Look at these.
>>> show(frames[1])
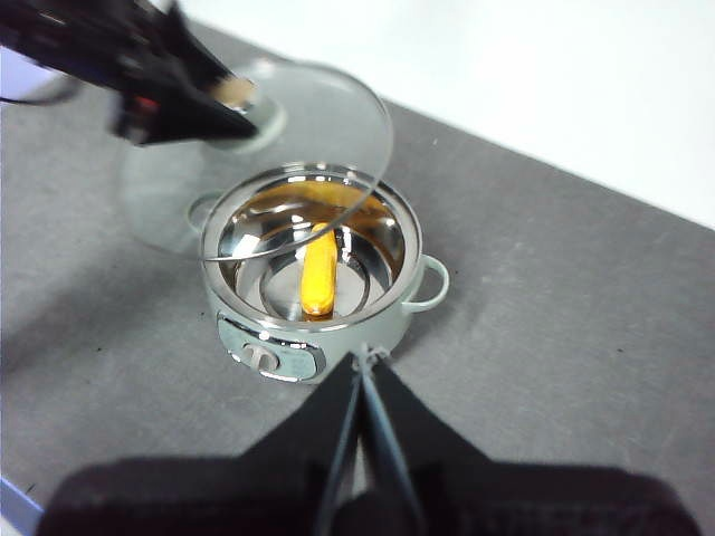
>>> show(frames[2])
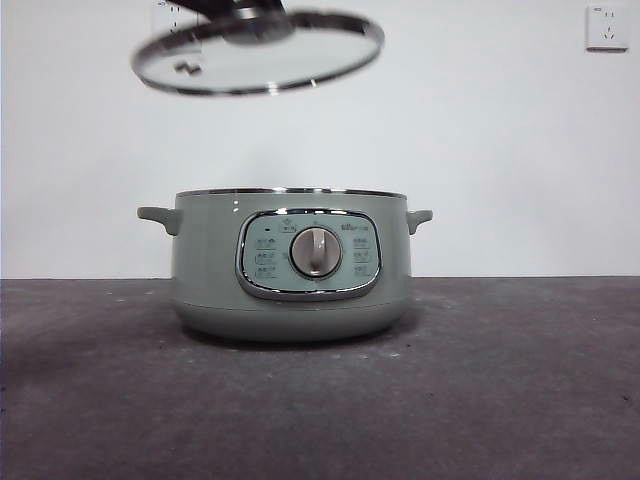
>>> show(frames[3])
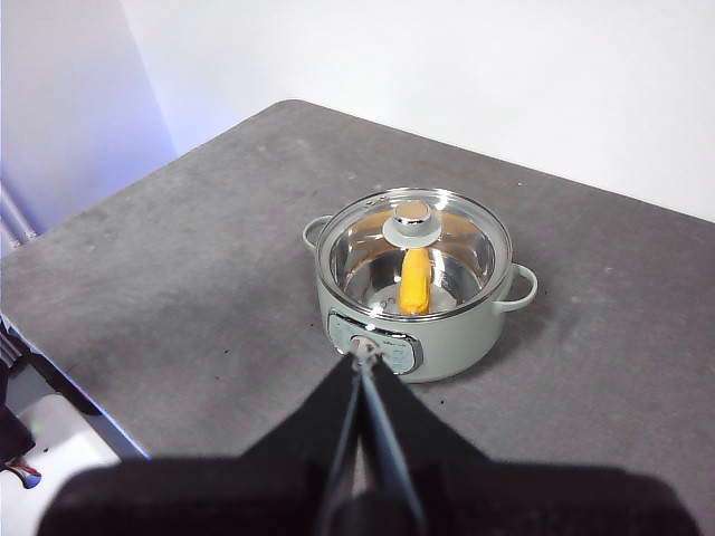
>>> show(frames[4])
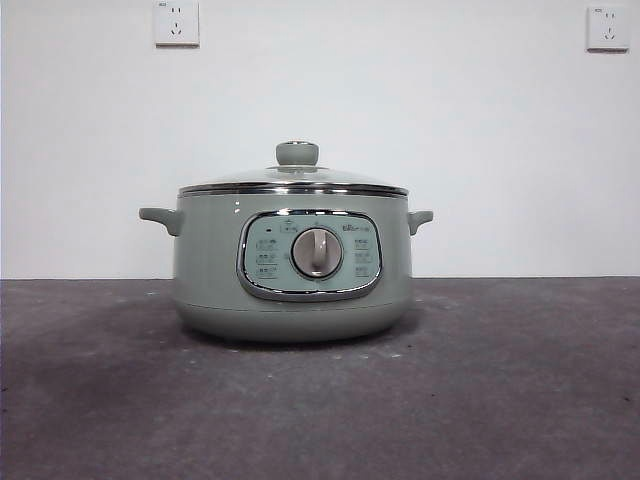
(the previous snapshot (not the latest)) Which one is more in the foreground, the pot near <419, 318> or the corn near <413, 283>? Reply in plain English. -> The pot is closer.
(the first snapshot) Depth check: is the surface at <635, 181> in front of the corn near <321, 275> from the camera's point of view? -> no
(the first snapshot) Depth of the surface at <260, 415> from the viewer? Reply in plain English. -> I'd estimate 0.561 metres.
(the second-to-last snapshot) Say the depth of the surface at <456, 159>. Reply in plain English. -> The depth is 0.987 metres.
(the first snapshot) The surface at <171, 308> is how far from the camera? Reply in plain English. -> 0.631 metres from the camera.
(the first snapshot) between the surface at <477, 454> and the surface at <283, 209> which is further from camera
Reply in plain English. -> That's the surface at <283, 209>.
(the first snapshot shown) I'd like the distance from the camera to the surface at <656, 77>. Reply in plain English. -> 0.671 metres from the camera.
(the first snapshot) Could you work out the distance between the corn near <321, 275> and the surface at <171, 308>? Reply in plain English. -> Close to 0.210 metres.
